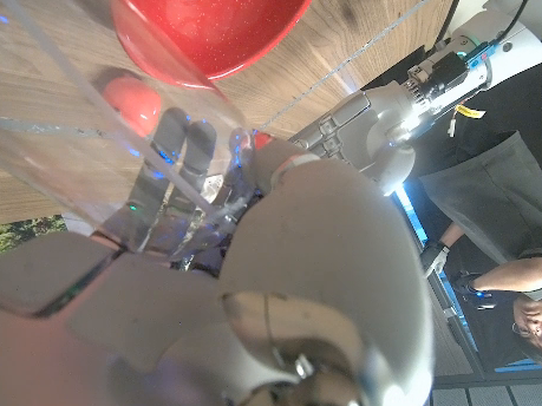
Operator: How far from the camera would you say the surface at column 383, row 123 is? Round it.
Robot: 36 centimetres.
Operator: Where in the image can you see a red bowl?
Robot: column 209, row 25
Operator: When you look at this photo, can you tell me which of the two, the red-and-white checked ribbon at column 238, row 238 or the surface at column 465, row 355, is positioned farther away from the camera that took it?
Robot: No red-and-white checked ribbon visible.
